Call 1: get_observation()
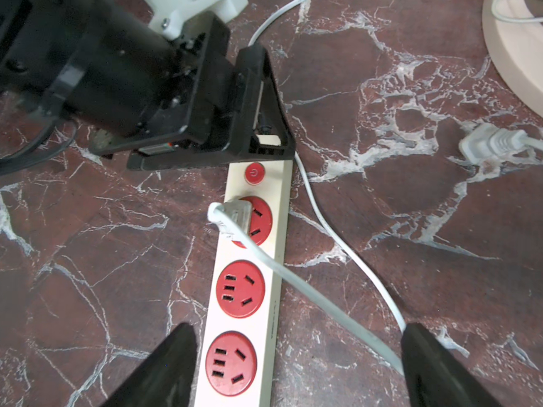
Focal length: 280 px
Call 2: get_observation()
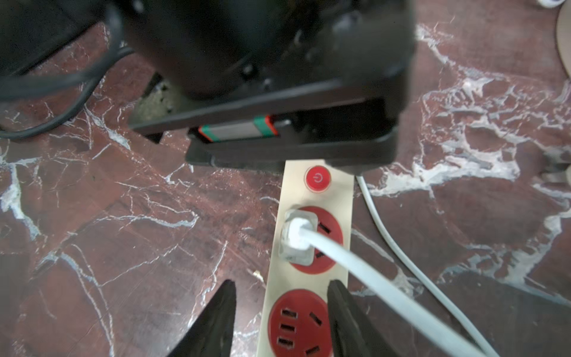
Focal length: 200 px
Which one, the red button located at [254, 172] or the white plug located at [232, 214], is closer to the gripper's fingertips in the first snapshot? The white plug.
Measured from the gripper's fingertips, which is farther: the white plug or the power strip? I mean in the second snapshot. The power strip.
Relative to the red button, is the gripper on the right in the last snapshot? No.
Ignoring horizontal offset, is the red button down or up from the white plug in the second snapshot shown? Up.
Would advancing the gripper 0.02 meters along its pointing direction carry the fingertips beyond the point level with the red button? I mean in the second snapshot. No.
